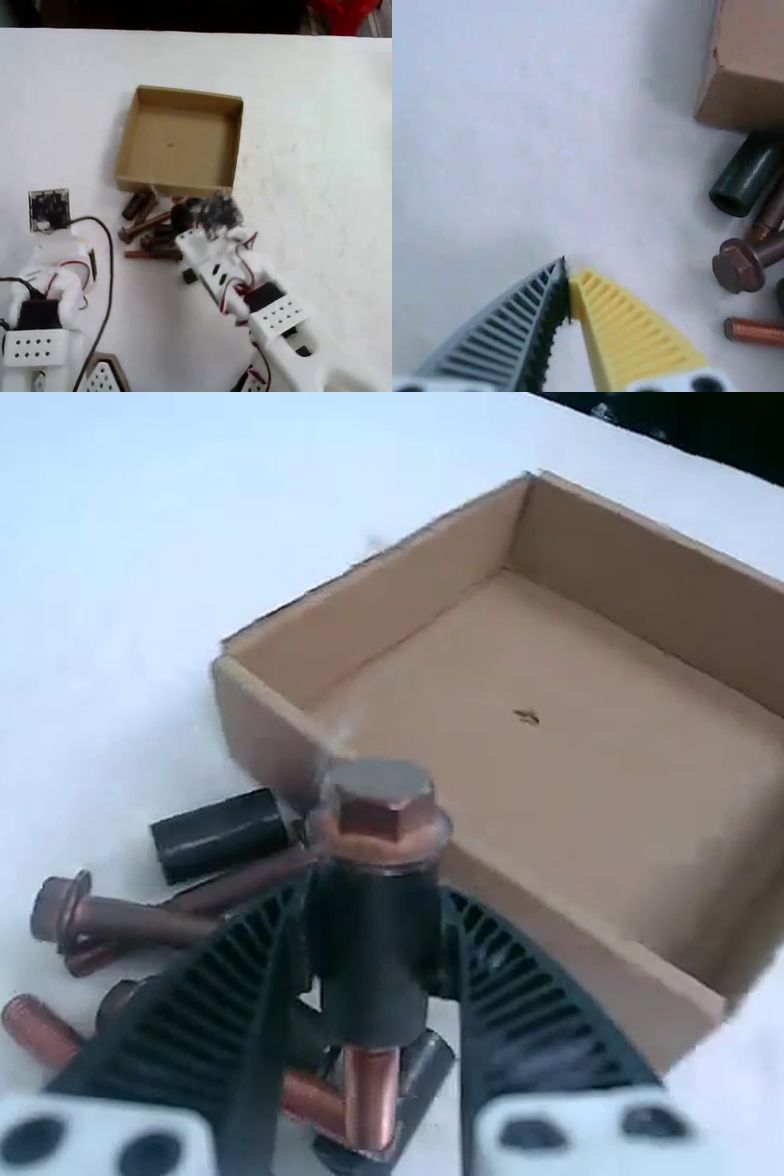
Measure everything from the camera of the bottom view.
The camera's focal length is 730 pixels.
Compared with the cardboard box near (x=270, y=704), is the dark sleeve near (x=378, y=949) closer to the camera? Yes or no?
Yes.
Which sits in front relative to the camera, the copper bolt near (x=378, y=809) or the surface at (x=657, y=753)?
The copper bolt near (x=378, y=809).
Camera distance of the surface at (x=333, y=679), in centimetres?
24.7 cm.
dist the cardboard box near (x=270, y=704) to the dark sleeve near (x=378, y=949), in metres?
0.099 m.
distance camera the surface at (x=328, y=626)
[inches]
9.1 in.
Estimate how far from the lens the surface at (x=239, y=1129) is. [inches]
3.2 in.
